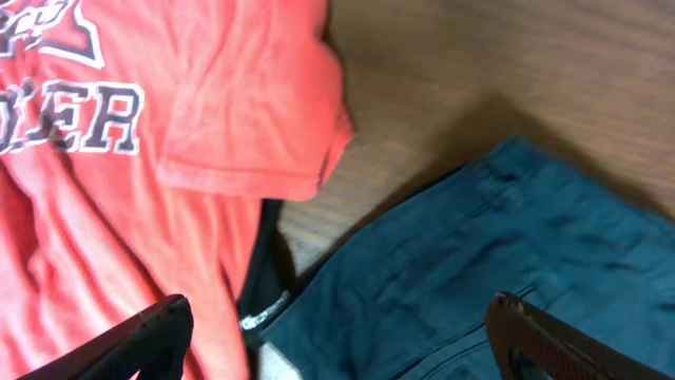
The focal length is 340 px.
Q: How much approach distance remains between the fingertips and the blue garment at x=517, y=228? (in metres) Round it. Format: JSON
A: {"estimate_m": 0.11}
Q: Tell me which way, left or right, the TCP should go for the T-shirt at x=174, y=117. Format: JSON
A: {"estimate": "left"}
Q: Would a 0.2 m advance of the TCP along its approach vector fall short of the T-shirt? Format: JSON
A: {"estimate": false}
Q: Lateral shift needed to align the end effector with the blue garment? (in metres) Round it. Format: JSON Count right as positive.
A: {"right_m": 0.11}
